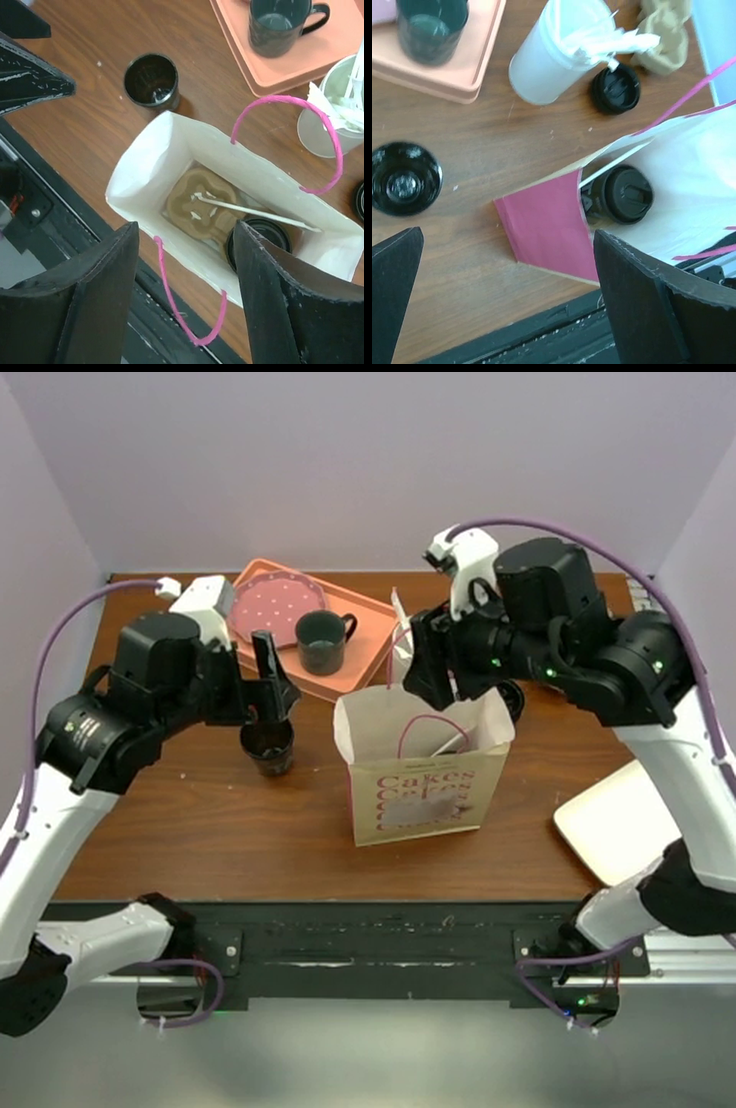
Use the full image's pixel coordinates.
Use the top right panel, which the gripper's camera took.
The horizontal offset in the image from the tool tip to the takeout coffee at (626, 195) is 15.6 centimeters to the right.
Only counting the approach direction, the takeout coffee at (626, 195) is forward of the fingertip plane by 18.6 centimeters.
